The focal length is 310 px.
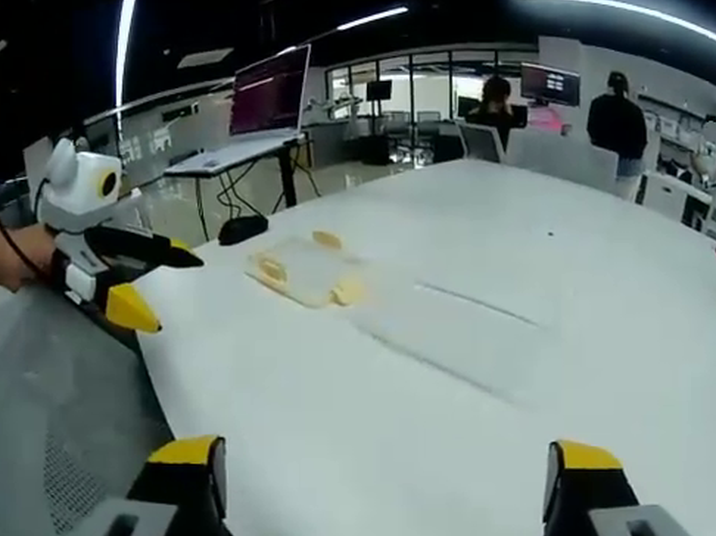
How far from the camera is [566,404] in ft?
0.630

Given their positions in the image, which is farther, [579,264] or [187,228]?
[187,228]

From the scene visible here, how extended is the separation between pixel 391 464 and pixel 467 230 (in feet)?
1.355

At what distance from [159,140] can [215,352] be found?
526.2cm

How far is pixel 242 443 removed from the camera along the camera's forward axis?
0.645ft

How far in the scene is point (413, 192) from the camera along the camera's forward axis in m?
0.715

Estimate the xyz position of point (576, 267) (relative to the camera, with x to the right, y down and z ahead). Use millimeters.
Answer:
(318, -7, 373)

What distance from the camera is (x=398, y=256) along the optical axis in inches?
17.05

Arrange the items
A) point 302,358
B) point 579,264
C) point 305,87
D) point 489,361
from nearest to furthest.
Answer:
point 489,361, point 302,358, point 579,264, point 305,87

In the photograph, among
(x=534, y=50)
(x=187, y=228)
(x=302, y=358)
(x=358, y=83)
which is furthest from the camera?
(x=358, y=83)

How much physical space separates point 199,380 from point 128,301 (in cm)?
11.2

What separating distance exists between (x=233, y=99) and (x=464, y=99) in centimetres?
393.5

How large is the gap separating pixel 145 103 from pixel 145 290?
5.253 metres

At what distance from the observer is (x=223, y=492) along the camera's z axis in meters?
0.077

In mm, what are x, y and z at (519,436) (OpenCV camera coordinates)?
(116, 121, 179)

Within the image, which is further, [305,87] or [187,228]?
[187,228]

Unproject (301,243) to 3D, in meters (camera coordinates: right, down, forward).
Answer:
(-0.092, -0.040, 0.500)

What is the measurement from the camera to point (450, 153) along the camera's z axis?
142.28 inches

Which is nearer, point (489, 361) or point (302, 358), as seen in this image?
point (489, 361)

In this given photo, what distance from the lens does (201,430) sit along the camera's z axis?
20.6 cm

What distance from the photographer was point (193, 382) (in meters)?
0.254

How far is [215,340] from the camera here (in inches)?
12.05

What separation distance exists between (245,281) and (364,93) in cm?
530.7
